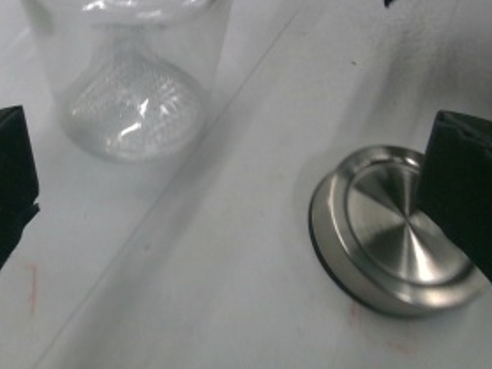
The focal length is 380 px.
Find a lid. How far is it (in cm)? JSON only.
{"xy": [385, 240], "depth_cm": 15.2}
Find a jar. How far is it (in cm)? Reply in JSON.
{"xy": [124, 52], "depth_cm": 21.3}
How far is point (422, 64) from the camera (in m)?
0.239
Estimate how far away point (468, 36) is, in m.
0.261
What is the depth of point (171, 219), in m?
0.165
